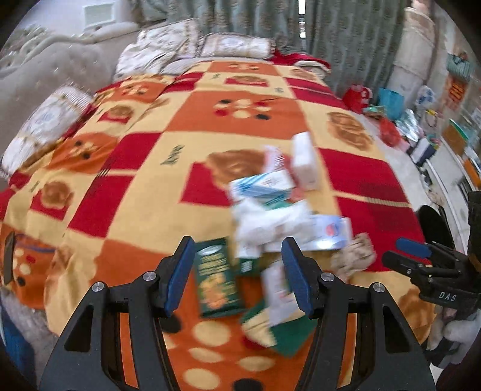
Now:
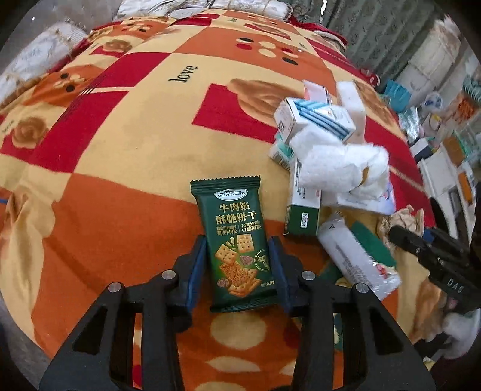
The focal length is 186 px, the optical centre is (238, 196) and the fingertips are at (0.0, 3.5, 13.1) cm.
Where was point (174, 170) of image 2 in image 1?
[171, 235]
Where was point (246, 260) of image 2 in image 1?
[219, 288]
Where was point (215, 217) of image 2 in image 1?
[198, 265]
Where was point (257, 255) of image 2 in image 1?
[226, 285]
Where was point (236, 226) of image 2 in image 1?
[212, 269]
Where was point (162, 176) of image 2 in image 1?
[164, 239]
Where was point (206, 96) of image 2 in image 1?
[189, 176]
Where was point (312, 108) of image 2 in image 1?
[252, 183]
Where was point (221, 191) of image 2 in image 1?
[201, 249]
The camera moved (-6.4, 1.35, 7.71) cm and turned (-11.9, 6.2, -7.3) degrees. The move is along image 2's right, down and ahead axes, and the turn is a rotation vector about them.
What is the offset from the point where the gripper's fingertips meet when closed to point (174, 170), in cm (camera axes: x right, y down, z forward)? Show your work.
Match in image 1: (171, 235)
Lens distortion: too large to triangulate
Depth by eye ≈ 14.7 cm
Right of the camera ≈ -5.3 cm
Down from the camera ≈ -2.2 cm
From the fingertips = (right, down, depth) − fingertips = (-5.3, -2.2, 14.7) − (0.0, 3.5, 13.1) = (-5.3, -5.7, 1.6) cm
Would closing now pinch that exact spot? no
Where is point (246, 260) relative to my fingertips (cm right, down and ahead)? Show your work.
Match in image 1: (219, 288)
Lens distortion: too large to triangulate
Depth by eye ≈ 11.2 cm
Right of the camera = (x − centre x) × depth / focal length = (246 − 238) × 11.2 / 186 = 0.5 cm
Down from the camera = (y − centre y) × depth / focal length = (260 − 196) × 11.2 / 186 = 3.9 cm
From the fingertips = (right, down, depth) − fingertips = (0.5, 3.9, 11.2) − (0.0, 3.5, 13.1) = (0.5, 0.4, -1.9) cm
Would closing now pinch that exact spot? yes
